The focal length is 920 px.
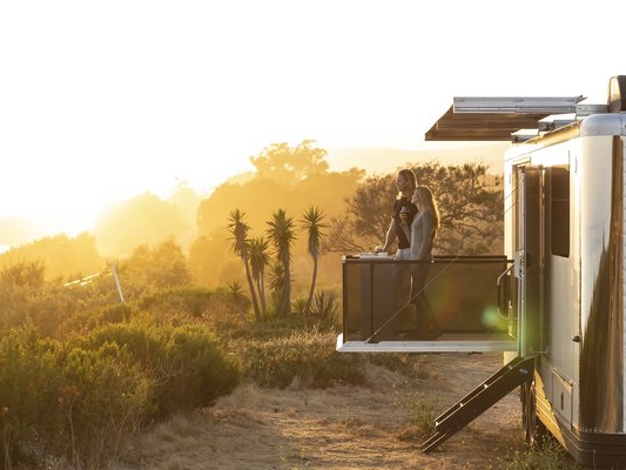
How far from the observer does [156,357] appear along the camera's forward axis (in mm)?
10895

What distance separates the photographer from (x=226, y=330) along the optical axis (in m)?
22.2

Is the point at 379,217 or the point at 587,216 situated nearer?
the point at 587,216

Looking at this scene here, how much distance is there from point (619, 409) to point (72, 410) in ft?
16.9

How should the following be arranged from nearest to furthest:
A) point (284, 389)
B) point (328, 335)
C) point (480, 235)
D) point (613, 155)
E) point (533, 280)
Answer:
point (613, 155), point (533, 280), point (284, 389), point (328, 335), point (480, 235)

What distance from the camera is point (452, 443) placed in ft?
34.6

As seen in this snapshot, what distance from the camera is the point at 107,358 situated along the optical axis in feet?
31.7

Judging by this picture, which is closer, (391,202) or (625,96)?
(625,96)

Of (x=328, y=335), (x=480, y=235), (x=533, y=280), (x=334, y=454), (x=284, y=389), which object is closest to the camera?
(x=533, y=280)

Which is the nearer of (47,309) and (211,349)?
(211,349)

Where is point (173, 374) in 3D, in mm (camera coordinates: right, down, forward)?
(-1612, 1605, 10647)

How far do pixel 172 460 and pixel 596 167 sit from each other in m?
5.08

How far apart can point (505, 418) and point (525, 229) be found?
4785mm

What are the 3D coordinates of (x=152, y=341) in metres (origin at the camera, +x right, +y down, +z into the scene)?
(-1.94, 1.28, 11.13)

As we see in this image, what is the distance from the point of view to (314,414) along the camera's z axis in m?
12.6

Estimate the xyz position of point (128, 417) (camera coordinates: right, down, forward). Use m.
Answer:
(-1.90, 1.88, 9.52)

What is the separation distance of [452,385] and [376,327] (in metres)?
6.51

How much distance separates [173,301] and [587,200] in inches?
834

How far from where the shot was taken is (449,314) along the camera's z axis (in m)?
9.88

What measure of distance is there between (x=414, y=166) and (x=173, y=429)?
2725 centimetres

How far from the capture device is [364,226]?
37431mm

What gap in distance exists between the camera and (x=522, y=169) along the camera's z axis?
869 cm

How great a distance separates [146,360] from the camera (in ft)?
35.6
